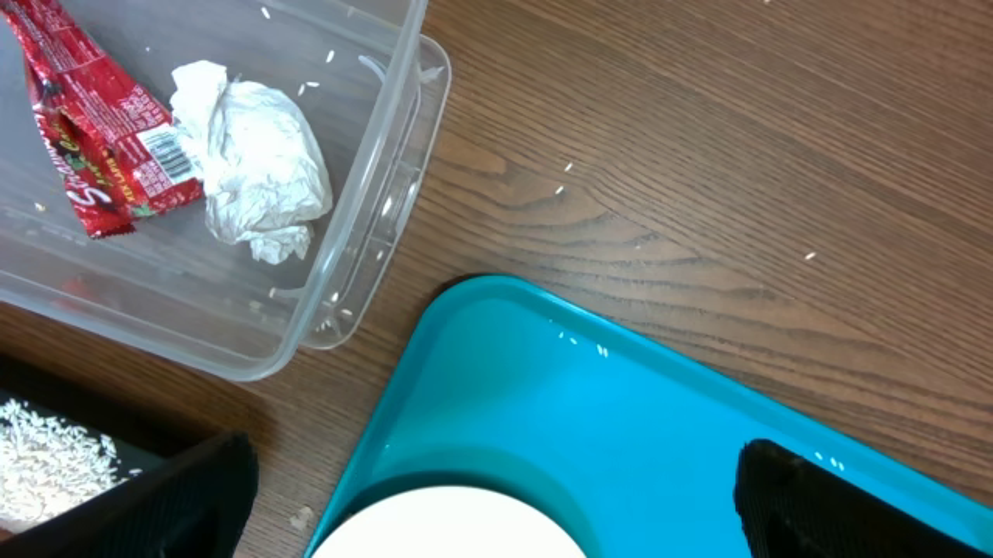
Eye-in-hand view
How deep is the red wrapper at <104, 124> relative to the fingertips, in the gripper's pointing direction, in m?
The gripper's remaining advance to be level with the red wrapper at <104, 124> is 0.177m.
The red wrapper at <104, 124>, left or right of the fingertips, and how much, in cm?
The left/right gap between the gripper fingers and the red wrapper at <104, 124> measures 18.9cm left.
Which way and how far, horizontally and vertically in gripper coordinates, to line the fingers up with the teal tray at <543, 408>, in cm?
To center the teal tray at <543, 408> on the tool axis, the gripper moves 2.8cm right and 13.2cm down.
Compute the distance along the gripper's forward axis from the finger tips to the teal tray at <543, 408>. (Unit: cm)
The teal tray at <543, 408> lies ahead of the gripper tips, along the gripper axis, by 17.0cm.
